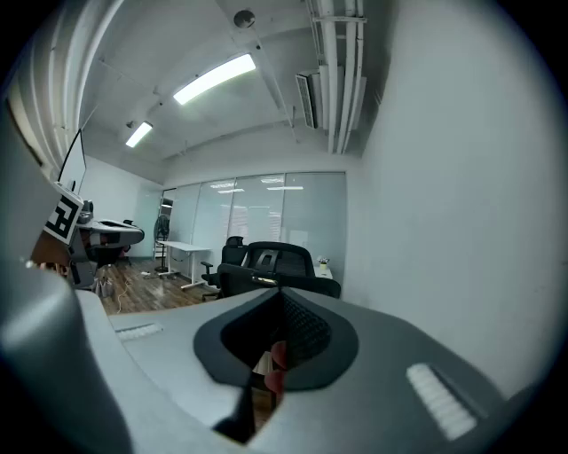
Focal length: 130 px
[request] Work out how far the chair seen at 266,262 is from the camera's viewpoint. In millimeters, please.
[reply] Maybe 607 mm.
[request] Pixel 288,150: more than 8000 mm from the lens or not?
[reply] No.
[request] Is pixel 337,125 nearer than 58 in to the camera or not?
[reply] No.
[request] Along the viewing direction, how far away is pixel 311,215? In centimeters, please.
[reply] Around 279.1 cm.
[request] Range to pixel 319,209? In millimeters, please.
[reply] Pixel 319,209 sits about 2756 mm away.
